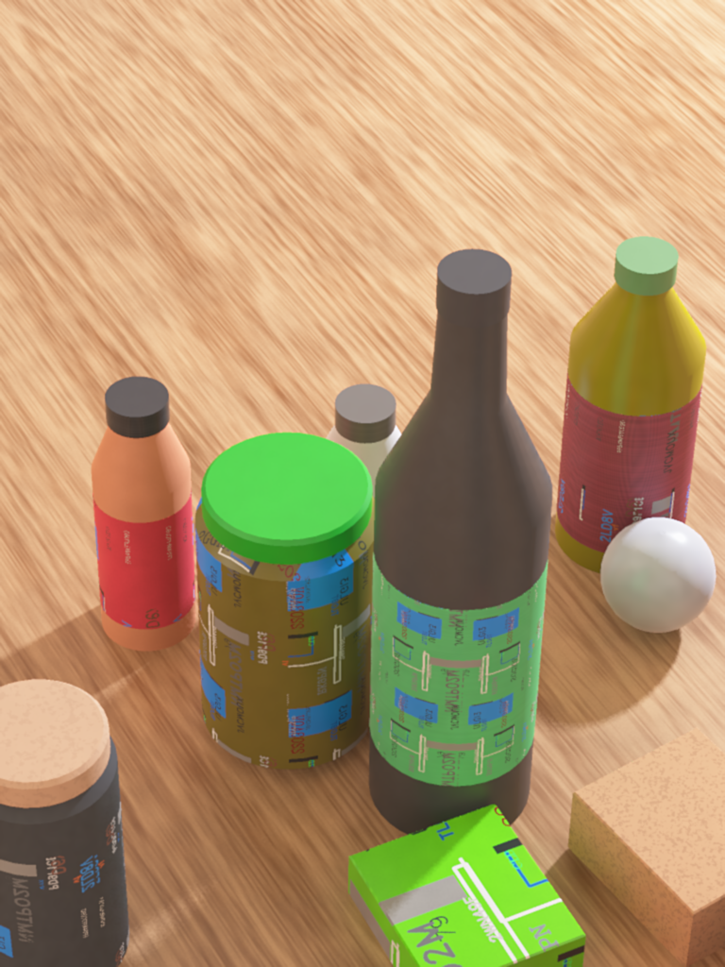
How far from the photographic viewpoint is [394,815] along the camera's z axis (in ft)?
4.130

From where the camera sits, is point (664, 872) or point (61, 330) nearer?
point (664, 872)

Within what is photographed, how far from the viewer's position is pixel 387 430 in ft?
4.349

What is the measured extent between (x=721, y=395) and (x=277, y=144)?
34.6cm

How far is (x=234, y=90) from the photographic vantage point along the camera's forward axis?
1.725 m

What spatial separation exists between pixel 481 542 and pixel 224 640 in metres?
0.163

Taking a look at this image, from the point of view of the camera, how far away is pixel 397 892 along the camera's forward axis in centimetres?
120.0

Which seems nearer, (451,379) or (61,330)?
(451,379)

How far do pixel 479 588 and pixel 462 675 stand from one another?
5.2cm

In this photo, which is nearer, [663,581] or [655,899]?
[655,899]

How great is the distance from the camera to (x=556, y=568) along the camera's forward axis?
1.397 m

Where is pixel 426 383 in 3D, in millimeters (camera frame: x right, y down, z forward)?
(35, -55, 1507)

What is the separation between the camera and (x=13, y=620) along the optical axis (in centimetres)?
136.3

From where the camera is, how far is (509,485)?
1130 millimetres

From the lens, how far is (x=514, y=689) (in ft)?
3.942

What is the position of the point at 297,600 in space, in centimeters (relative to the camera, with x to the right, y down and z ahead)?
(-2.9, 5.2, 121.0)

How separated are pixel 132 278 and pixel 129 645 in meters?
0.303
